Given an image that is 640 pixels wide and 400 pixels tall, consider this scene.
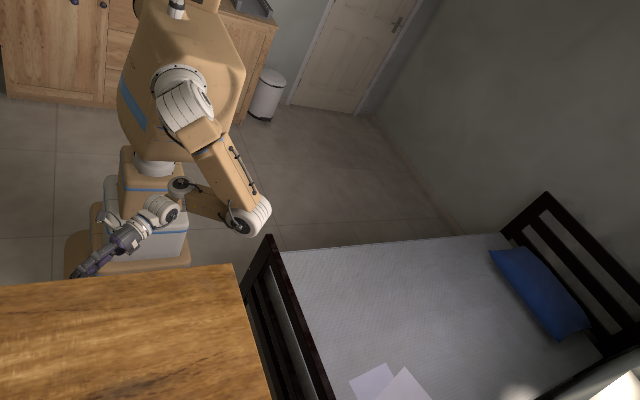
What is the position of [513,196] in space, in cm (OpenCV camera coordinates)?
(148.9, -2.7, 285.3)

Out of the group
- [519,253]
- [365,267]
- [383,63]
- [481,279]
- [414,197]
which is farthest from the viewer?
[383,63]

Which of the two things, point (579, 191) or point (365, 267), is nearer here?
point (365, 267)

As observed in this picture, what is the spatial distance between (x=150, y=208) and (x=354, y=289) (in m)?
1.102

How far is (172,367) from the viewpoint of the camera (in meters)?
0.692

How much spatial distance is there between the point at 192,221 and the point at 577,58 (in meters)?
2.719

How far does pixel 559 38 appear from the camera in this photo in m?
2.581

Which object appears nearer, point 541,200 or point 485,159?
point 541,200

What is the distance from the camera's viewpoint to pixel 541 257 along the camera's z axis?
252.2 cm

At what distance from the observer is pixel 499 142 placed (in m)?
2.945

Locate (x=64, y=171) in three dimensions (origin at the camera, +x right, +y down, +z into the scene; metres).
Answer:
(-1.408, -0.157, 2.044)

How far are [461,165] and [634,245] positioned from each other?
1326 millimetres

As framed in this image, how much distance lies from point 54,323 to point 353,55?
3339 millimetres

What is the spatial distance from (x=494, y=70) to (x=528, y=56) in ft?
0.879

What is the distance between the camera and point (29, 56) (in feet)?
6.870

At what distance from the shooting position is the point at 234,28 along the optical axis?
7.936ft

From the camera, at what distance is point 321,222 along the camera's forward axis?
264.4 centimetres

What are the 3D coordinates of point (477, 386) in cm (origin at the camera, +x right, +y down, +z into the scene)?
(70.8, 83.9, 166.7)

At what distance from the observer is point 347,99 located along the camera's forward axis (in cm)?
388.4

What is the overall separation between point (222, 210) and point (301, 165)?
212.0 cm

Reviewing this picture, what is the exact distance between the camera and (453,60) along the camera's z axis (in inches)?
129.75

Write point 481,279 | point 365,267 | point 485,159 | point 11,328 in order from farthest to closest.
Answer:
point 485,159 > point 481,279 > point 365,267 > point 11,328

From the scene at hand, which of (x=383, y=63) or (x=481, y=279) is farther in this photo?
(x=383, y=63)
